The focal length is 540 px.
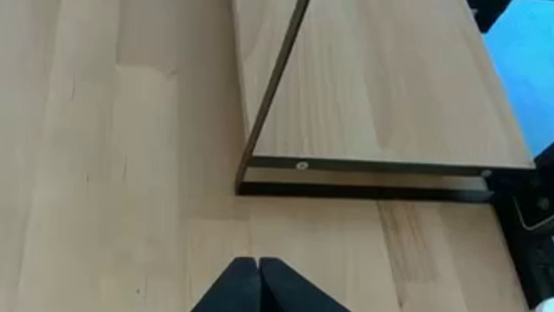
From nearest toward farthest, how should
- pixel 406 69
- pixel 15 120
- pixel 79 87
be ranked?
pixel 15 120
pixel 79 87
pixel 406 69

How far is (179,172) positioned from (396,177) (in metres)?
0.161

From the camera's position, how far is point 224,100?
415 millimetres

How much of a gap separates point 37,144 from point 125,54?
0.349ft

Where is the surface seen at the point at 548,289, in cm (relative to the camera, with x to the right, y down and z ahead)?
(18.1, 9.1, 38.4)

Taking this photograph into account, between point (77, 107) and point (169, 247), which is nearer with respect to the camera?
point (169, 247)

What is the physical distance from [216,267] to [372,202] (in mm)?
127

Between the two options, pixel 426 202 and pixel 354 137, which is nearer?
pixel 354 137

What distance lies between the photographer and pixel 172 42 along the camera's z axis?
17.15 inches

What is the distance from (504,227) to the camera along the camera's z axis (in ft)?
1.357

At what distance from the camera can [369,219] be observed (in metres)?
0.387

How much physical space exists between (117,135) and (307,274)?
0.529 ft

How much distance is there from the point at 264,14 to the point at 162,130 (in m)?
0.116

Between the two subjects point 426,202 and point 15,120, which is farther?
point 426,202

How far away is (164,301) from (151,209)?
0.208 ft

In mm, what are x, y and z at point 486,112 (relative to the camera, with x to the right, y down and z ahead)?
(146, -30, 408)

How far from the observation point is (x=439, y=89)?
1.346 ft

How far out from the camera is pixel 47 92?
0.377 meters

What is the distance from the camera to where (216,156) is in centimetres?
38.3

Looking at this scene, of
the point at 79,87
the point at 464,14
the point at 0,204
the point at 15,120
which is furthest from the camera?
the point at 464,14

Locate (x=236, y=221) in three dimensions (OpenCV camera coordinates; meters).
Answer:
(-0.028, 0.044, 0.358)

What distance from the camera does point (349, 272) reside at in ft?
1.177

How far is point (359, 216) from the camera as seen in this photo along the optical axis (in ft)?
1.267
